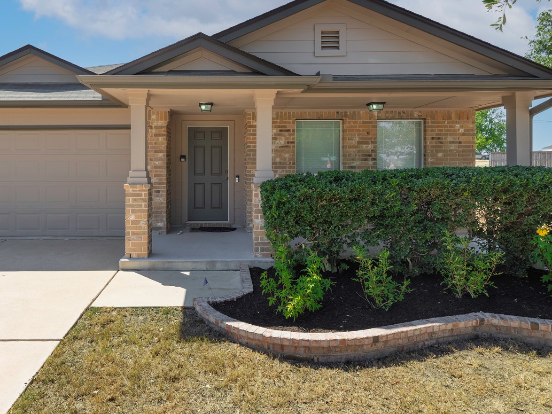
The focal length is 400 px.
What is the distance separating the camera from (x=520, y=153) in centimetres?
715

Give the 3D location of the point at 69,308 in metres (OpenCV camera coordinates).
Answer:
(-2.23, 1.07, 4.18)

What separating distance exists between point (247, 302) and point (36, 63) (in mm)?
7509

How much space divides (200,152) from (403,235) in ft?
16.1

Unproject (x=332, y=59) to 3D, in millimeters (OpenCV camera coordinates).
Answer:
(1003, -2759, 7372)

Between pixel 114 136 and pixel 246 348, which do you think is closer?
pixel 246 348

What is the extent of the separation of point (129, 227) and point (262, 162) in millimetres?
2143

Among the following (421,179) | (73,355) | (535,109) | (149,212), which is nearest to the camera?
(73,355)

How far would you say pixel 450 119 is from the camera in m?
8.36

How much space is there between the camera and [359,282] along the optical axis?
192 inches

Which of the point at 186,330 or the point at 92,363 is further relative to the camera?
the point at 186,330

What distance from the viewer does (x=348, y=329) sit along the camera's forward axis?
149 inches

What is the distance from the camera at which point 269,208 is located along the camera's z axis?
4.84 m

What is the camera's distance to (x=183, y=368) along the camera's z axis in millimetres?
3208

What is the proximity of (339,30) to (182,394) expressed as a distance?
6.62 m

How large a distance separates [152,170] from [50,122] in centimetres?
223

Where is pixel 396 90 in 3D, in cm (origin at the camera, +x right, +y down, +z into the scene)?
(183, -185, 643)

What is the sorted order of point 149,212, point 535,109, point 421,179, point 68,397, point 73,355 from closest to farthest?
point 68,397
point 73,355
point 421,179
point 149,212
point 535,109

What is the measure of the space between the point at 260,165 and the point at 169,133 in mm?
3057

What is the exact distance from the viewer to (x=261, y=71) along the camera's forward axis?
18.3ft

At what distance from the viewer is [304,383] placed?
3178mm

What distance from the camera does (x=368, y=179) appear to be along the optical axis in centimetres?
471

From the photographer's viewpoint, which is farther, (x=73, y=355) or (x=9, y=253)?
(x=9, y=253)
